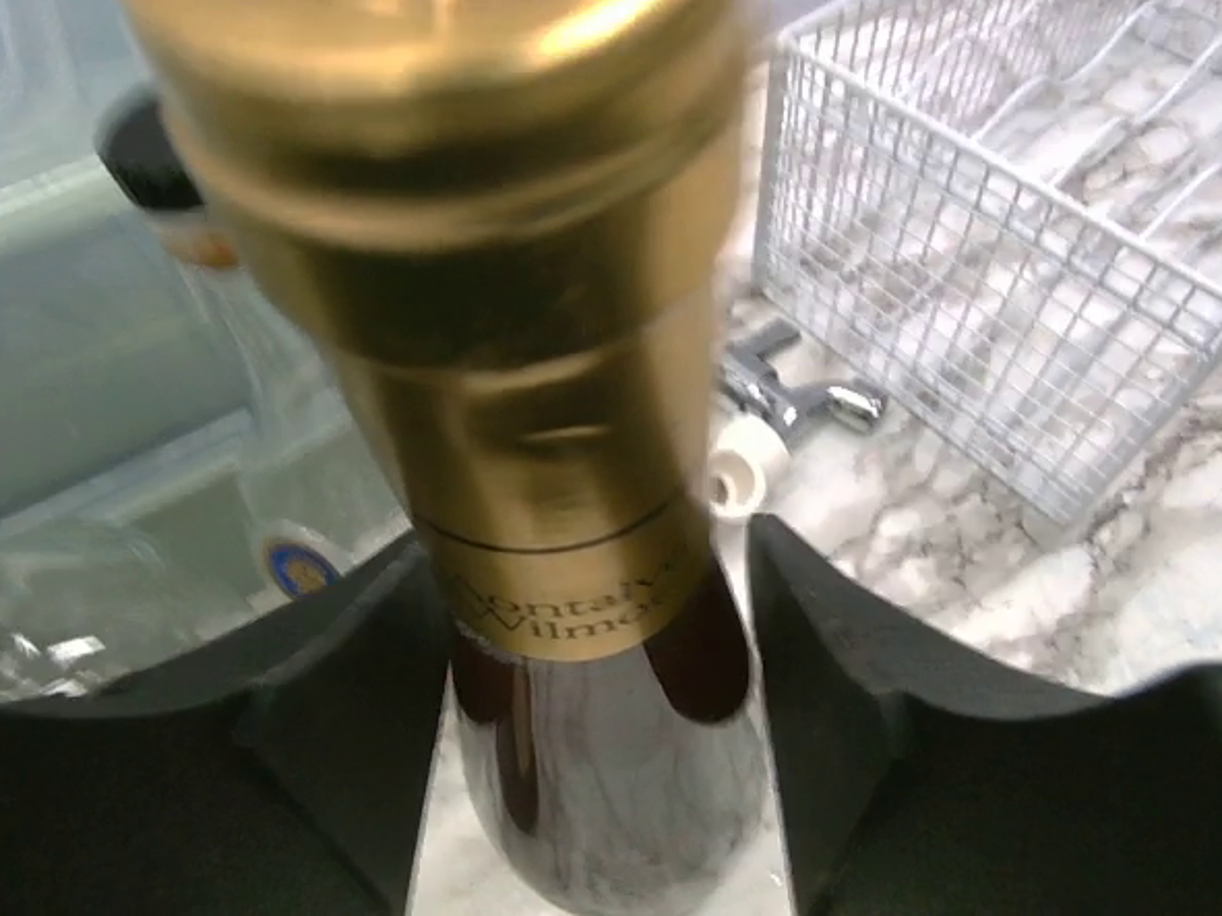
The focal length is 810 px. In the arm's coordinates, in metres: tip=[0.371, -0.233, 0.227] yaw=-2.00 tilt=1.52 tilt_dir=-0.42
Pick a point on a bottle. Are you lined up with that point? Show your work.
Bottle: at (457, 135)
Going straight down, the gripper lands at: (648, 794)
Gap right in the picture ≈ -0.006 m
Gap up in the picture ≈ -0.009 m, after correcting for the viewing angle (in raw pixels, the point is above the landing spot)
Picture right, in the arm's axes = (cos(yaw), sin(yaw)) = (cos(-2.00), sin(-2.00)) = (-0.416, -0.909)
Picture up, in the arm's axes = (-sin(yaw), cos(yaw)) = (0.909, -0.416)
Move = gap right × picture right + gap up × picture up = -0.006 × (-0.416, -0.909) + (-0.009) × (0.909, -0.416) = (-0.006, 0.009) m
Target = tip + move = (0.371, -0.233) + (-0.006, 0.009) = (0.365, -0.224) m
Distance to move = √((-0.006)² + 0.009²) = 0.011 m
Lined up (within 0.02 m)? 0.011 < 0.02, so yes
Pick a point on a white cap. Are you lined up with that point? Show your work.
White cap: at (747, 460)
Going straight down, the gripper lands at: (648, 794)
Gap right in the picture ≈ 0.043 m
Gap up in the picture ≈ 0.117 m
Picture right, in the arm's axes = (cos(yaw), sin(yaw)) = (cos(-2.00), sin(-2.00)) = (-0.416, -0.909)
Picture up, in the arm's axes = (-sin(yaw), cos(yaw)) = (0.909, -0.416)
Move = gap right × picture right + gap up × picture up = 0.043 × (-0.416, -0.909) + 0.117 × (0.909, -0.416) = (0.088, -0.088) m
Target = tip + move = (0.371, -0.233) + (0.088, -0.088) = (0.459, -0.321) m
Distance to move = √(0.088² + (-0.088)²) = 0.124 m
Lined up (within 0.02 m)? 0.124 ≥ 0.02, so no
